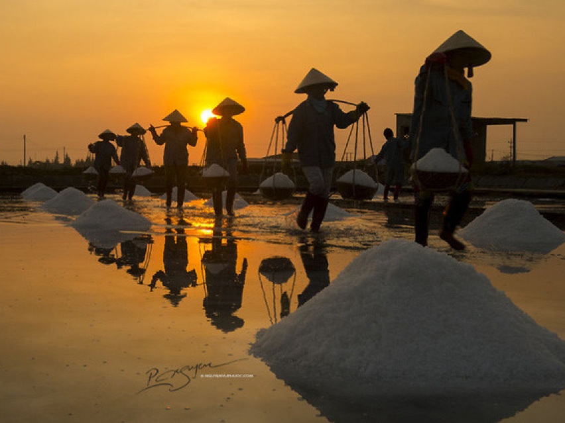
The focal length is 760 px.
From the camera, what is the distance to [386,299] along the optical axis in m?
3.25

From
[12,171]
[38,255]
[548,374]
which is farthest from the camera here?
[12,171]

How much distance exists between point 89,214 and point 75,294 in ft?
19.9

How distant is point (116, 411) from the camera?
8.02 feet

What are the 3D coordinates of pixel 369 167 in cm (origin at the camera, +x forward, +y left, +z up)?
(3488, -397, 201)

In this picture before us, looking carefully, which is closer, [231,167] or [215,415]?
[215,415]

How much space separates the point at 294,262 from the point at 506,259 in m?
1.87

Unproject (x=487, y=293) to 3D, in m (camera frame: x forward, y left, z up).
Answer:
(3.39, -0.92, -0.37)

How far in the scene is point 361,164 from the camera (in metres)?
43.3

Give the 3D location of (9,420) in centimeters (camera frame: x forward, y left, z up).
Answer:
(236, 86, -66)

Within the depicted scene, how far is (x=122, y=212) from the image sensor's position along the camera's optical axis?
1052 cm

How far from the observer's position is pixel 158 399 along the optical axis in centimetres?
257

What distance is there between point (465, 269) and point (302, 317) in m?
0.79

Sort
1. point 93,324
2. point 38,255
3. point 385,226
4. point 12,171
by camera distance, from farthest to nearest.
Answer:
point 12,171, point 385,226, point 38,255, point 93,324

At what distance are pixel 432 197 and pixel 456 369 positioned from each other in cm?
401

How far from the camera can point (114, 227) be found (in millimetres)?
10021

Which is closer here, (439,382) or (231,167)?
(439,382)

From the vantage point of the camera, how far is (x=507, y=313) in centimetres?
328

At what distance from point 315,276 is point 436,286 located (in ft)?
7.52

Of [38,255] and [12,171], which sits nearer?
[38,255]

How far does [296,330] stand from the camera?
3.29m

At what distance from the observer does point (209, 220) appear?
38.4 feet

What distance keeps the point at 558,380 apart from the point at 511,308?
0.53m
